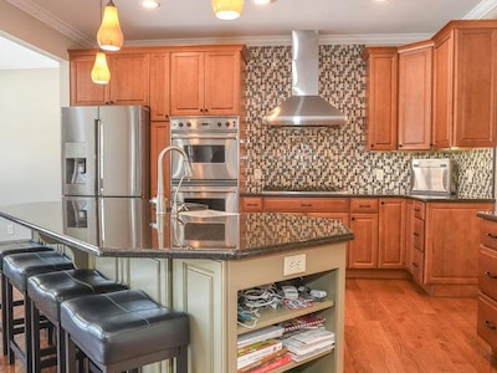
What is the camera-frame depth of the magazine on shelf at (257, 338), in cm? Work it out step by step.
Opposite edges: (236, 342), (283, 329)
True size across the view ≈ 18.6 cm
Size in pixels = √((283 - 236)² + (342 - 329)²) = 49 px
Focal length ≈ 420 px
Depth = focal length · true size / size in pixels = 420 · 18.6 / 49 = 159.4 cm
